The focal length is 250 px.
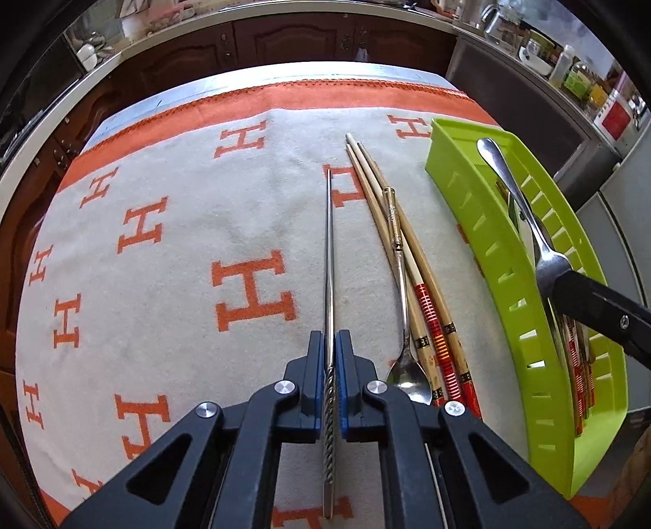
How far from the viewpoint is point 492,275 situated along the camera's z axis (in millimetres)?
142

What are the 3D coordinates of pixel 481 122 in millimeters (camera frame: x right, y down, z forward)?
(225, -221, 255)

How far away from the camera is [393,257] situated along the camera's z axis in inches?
5.88

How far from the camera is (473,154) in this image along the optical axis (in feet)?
0.627

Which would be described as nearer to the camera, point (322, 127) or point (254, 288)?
point (254, 288)

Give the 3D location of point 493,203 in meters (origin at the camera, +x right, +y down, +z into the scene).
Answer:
(0.104, -0.045, 0.124)

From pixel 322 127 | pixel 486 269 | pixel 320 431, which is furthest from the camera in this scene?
pixel 322 127

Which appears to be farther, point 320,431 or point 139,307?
point 139,307

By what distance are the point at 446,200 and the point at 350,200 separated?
8.0 cm

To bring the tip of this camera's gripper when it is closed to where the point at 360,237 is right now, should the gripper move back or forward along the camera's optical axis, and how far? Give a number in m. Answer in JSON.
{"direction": "forward", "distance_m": 0.028}

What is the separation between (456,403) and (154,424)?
155 mm

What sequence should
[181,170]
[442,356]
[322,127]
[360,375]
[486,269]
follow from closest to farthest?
[360,375], [442,356], [486,269], [181,170], [322,127]

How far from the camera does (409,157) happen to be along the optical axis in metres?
0.198

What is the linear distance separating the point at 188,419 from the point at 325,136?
0.227m

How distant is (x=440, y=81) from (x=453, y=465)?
531mm

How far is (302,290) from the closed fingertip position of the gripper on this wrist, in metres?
0.032

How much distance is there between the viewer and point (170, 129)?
0.211 meters

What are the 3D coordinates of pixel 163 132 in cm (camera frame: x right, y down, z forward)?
(-18.6, -16.7, 21.0)

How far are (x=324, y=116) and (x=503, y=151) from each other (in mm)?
193

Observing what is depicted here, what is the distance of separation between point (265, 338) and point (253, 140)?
17.3cm

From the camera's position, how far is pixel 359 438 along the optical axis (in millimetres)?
66

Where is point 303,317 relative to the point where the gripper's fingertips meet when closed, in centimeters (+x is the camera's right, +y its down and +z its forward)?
(-1.1, -1.2, 0.5)

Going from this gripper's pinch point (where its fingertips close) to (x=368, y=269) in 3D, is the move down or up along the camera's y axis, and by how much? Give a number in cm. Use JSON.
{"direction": "up", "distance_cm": 3.9}

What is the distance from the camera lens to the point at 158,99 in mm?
264

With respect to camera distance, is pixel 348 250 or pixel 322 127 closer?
pixel 348 250

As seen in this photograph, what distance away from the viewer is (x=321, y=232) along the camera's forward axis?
0.159 metres

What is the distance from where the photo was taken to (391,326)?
5.36 inches
